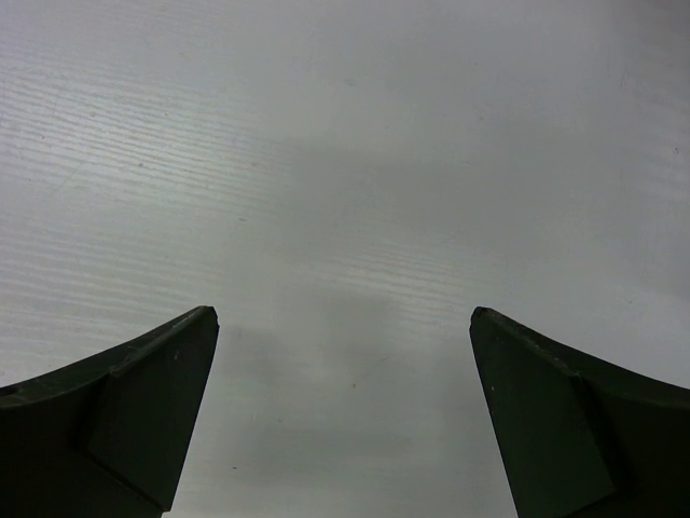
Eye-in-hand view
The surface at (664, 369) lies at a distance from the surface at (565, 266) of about 79 mm.
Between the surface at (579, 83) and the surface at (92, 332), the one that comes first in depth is the surface at (92, 332).
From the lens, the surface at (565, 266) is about 214 mm away.
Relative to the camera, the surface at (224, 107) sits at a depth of 189 mm.
